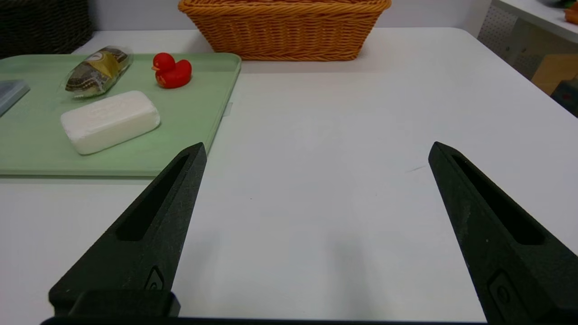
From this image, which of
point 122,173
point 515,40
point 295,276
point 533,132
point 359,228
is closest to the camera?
point 295,276

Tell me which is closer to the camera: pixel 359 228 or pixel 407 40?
pixel 359 228

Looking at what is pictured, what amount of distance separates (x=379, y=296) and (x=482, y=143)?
0.208m

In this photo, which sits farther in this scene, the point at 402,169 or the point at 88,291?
the point at 402,169

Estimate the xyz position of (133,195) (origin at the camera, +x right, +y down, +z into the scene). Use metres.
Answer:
(-0.137, 0.027, 0.253)

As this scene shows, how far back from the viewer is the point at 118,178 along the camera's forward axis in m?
0.268

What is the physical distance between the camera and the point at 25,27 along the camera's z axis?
17.05 inches

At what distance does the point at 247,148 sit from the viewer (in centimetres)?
29.7

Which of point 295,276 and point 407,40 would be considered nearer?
point 295,276

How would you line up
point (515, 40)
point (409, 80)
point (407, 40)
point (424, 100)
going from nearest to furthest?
1. point (424, 100)
2. point (409, 80)
3. point (407, 40)
4. point (515, 40)

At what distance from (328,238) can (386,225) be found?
0.047 m

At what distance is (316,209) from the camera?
23.8 cm

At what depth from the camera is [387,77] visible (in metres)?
0.409

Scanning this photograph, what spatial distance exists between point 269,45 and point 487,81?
308mm

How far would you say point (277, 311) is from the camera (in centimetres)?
18.0

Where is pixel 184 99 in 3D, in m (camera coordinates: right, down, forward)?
(-0.135, -0.081, 0.367)

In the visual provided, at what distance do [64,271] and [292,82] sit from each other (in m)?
0.317

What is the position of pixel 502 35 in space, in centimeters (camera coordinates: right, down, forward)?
(61.4, -37.6, 84.4)

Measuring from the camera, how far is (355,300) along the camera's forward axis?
0.183 meters

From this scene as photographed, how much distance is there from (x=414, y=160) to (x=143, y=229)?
0.255 metres

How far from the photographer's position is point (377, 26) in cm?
57.0

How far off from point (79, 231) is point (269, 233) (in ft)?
0.487

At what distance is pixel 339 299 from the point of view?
18.4 centimetres
